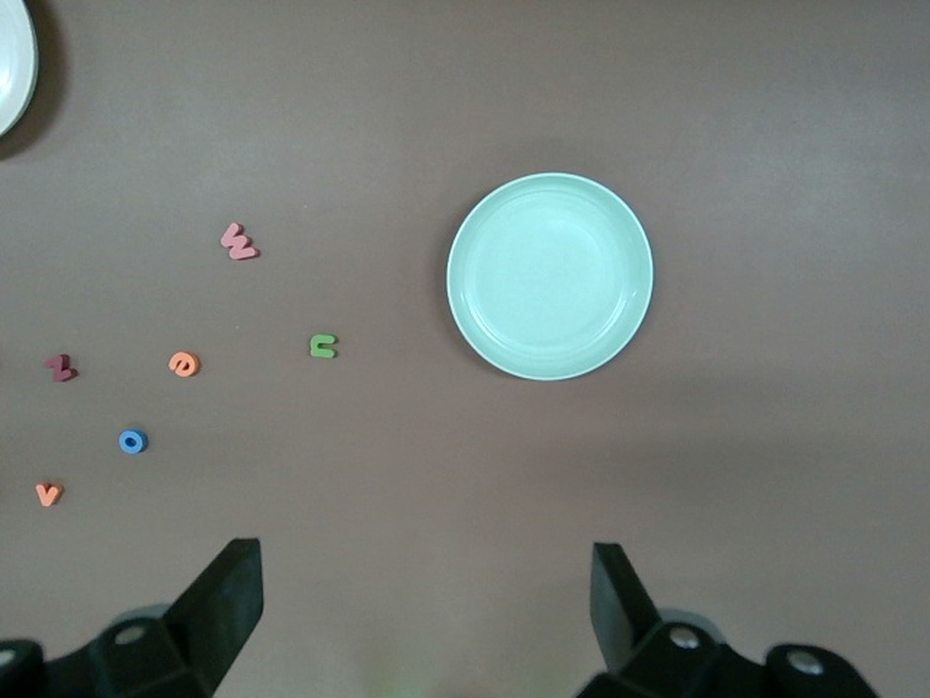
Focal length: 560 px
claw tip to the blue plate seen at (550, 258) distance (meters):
0.428
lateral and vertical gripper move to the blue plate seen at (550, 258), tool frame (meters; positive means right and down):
0.095, -0.105
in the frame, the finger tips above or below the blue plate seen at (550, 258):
below
